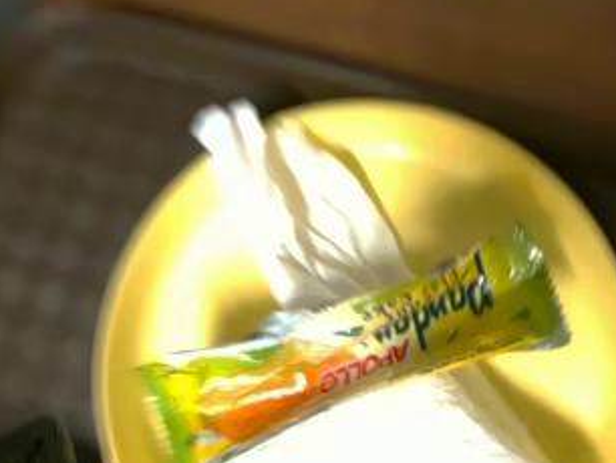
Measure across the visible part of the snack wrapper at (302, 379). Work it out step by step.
Physical size ≈ 13.3 cm
Edges: (164, 431), (552, 286)
Size in pixels = √((552 - 164)² + (431 - 286)²) = 414 px
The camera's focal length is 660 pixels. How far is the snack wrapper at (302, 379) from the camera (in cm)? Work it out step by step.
Distance from the camera = focal length · physical size / size in pixels = 660 · 13.3 / 414 = 21.2 cm
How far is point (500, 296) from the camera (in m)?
0.206
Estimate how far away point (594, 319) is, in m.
0.228
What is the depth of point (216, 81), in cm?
26.7
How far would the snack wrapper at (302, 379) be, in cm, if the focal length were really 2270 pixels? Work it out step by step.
Distance from the camera = focal length · physical size / size in pixels = 2270 · 13.3 / 414 = 72.9 cm
